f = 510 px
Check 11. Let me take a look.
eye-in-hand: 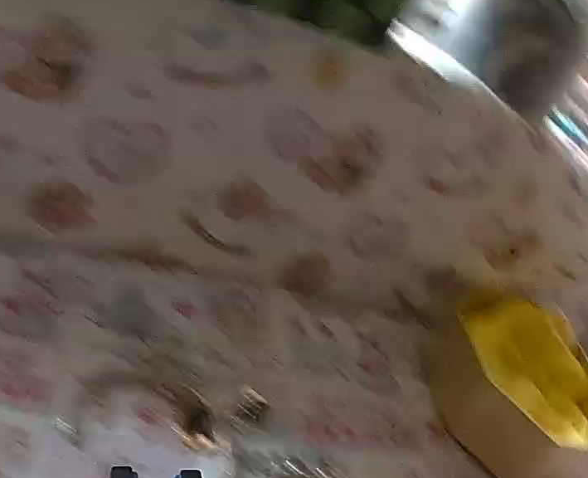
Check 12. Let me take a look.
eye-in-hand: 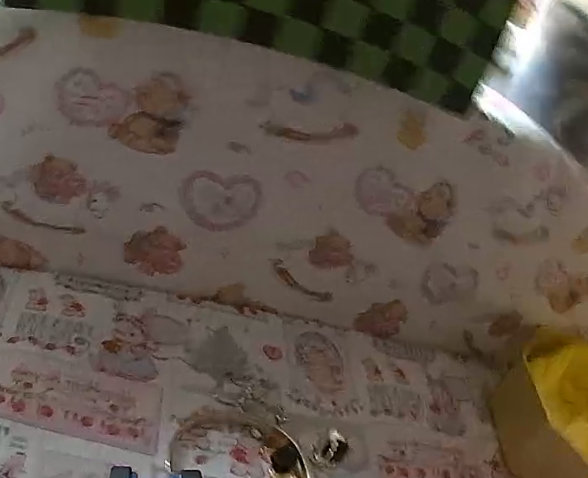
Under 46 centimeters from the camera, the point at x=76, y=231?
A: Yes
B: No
A

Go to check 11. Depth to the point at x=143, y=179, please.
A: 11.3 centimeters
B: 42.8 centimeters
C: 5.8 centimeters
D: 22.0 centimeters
D

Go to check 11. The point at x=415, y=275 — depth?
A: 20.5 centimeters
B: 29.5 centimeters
B

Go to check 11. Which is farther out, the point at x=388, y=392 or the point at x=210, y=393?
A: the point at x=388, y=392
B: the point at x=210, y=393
A

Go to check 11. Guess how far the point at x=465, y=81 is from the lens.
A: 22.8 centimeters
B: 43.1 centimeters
A

